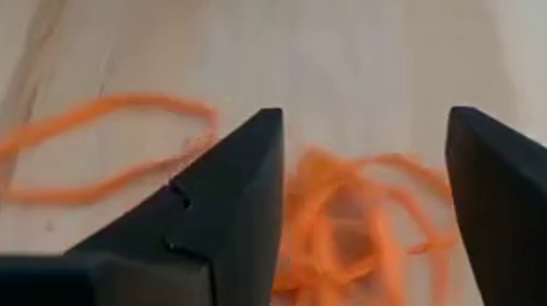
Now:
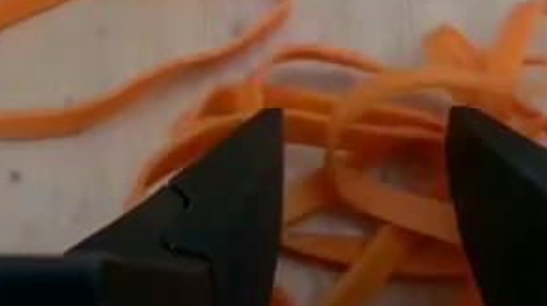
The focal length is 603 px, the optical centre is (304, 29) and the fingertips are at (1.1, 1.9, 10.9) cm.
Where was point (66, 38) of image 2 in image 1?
[82, 147]
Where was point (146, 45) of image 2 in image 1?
[129, 153]
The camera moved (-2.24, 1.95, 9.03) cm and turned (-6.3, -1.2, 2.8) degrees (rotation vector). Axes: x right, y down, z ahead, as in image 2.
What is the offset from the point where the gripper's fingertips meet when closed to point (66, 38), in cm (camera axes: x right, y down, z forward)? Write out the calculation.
Same point in image 1: (82, 147)
Lens distortion: small
With the camera's turn undone = (82, 147) rotated by (6.3, 1.2, -2.8) degrees = (104, 89)
Shift in y = 89 - 38 = 51 px
Pixels from centre = 89 - 29 = 60 px
Depth = (focal length * move down - pixels from centre * move ahead) / shift = (603 * 1.95 - 60 * 9.03) / 51 = (1175.85 - 541.8) / 51 = 634.05 / 51 = 12.4 cm
Right of the camera = (x - centre x) * depth / focal length = (66 - 304) * 12.4 / 603 = -4.9 cm
Down from the camera = (y - centre y) * depth / focal length = (38 - 29) * 12.4 / 603 = 0.2 cm
From the fingertips = (right, down, depth) - fingertips = (-4.9, 0.2, 12.4) - (1.1, 1.9, 10.9) = (-6.0, -1.7, 1.5) cm
Between the fingers? no
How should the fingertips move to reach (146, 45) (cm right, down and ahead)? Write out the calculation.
Same point in image 1: (129, 153)
Lens distortion: small
With the camera's turn undone = (129, 153) rotated by (6.3, 1.2, -2.8) degrees = (150, 93)
Shift in y = 93 - 45 = 48 px
Pixels from centre = 93 - 29 = 64 px
Depth = (focal length * move down - pixels from centre * move ahead) / shift = (603 * 1.95 - 64 * 9.03) / 48 = (1175.85 - 577.92) / 48 = 597.93 / 48 = 12.5 cm
Right of the camera = (x - centre x) * depth / focal length = (146 - 304) * 12.5 / 603 = -3.3 cm
Down from the camera = (y - centre y) * depth / focal length = (45 - 29) * 12.5 / 603 = 0.3 cm
From the fingertips = (right, down, depth) - fingertips = (-3.3, 0.3, 12.5) - (1.1, 1.9, 10.9) = (-4.4, -1.6, 1.6) cm
Between the fingers? no
